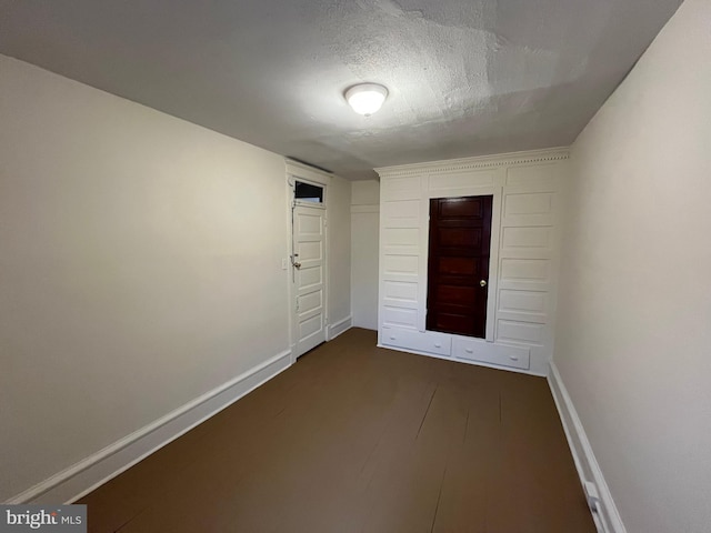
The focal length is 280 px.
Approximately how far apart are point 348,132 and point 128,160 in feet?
5.22

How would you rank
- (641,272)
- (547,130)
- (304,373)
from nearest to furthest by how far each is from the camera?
(641,272) < (547,130) < (304,373)

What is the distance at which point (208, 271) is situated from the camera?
2.43 meters

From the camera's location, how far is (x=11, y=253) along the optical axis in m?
1.42

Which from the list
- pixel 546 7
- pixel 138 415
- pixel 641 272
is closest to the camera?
pixel 546 7

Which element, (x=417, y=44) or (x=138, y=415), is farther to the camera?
(x=138, y=415)

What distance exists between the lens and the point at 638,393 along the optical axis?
1.27 meters

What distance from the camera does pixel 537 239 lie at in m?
3.04

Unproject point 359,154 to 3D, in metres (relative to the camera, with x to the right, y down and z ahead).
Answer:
(0.04, -1.21, 3.09)

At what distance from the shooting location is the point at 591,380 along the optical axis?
6.10ft

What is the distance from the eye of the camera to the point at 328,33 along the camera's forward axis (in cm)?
125

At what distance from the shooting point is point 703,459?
871 millimetres

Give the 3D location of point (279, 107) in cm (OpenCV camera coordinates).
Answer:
(-52, -109, 194)

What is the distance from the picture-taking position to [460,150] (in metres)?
2.93

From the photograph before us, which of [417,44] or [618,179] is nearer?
[417,44]

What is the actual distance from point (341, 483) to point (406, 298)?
2328mm

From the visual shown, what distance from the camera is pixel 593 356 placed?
72.4 inches

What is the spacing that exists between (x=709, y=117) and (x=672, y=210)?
0.33 m

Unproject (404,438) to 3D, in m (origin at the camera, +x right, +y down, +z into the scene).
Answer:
(0.38, 1.33, 2.20)

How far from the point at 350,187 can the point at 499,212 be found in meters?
2.30

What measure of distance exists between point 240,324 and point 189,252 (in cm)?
86

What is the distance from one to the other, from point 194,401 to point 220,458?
0.57m

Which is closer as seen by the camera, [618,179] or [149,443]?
[618,179]
